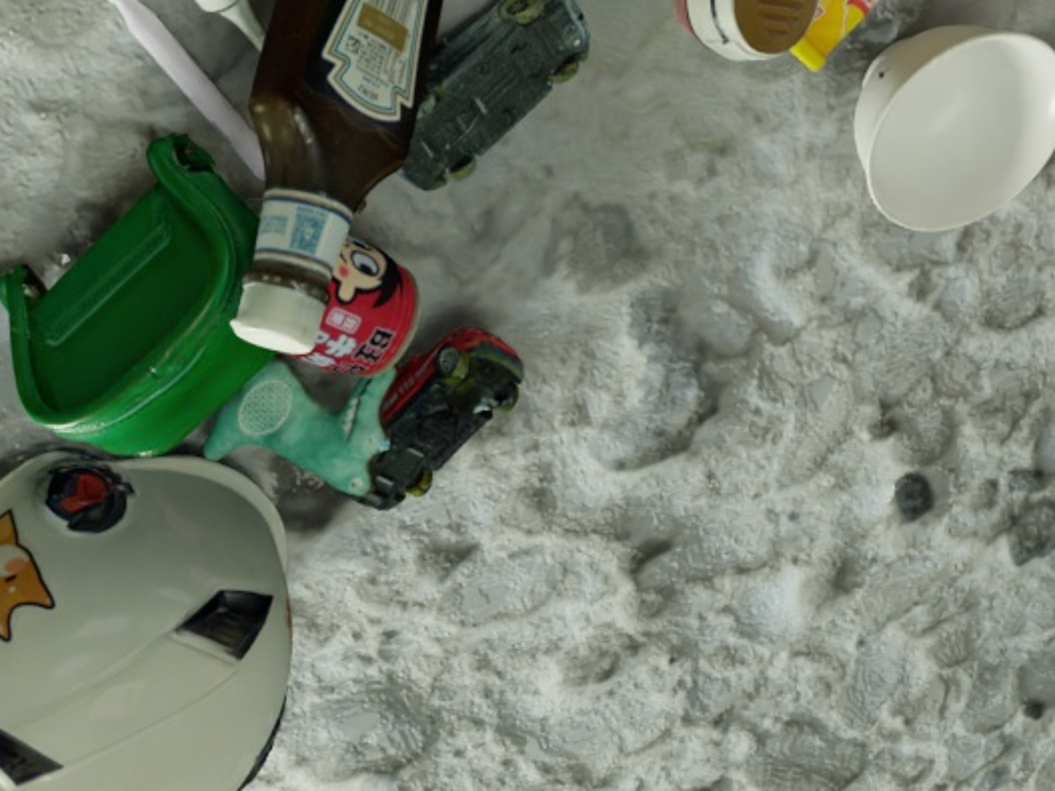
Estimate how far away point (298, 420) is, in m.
0.937
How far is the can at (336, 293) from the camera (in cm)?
90.3
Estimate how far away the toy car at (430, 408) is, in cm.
98.1
